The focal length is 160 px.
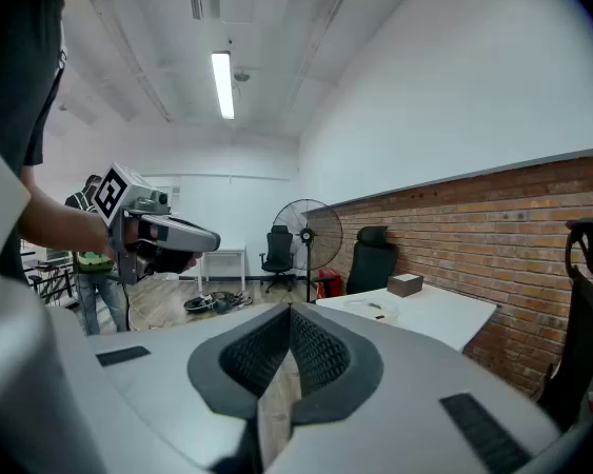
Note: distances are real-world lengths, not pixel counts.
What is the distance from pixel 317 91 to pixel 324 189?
158.1cm

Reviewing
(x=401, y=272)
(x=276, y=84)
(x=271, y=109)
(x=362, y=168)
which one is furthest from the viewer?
(x=271, y=109)

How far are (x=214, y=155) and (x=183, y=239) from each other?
3.587 meters

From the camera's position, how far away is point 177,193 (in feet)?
9.080

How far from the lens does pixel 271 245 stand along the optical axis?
309.9 cm

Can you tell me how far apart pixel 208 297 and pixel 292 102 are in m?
3.322

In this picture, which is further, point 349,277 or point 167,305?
point 167,305

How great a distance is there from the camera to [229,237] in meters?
3.101

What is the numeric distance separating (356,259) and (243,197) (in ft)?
8.342

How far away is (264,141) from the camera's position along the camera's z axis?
3.138 meters

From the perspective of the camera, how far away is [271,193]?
3293mm

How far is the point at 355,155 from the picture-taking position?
1526 millimetres

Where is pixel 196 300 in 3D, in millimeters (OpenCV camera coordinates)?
(-1398, 924, 1958)

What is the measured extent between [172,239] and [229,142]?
367.3 centimetres

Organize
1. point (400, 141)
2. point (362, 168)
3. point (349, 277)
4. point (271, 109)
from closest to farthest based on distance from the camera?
point (400, 141) < point (362, 168) < point (349, 277) < point (271, 109)

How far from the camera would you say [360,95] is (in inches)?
50.07

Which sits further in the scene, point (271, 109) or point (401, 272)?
point (271, 109)

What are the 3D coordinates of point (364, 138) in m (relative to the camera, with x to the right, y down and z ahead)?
(0.688, -0.960, 1.345)

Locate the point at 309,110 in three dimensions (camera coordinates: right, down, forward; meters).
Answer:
(0.249, -2.265, 2.359)

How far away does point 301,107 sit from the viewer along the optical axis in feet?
7.589

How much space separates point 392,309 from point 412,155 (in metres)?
1.013

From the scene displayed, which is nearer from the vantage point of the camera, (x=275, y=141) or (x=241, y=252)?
(x=241, y=252)

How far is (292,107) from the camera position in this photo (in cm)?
231.3
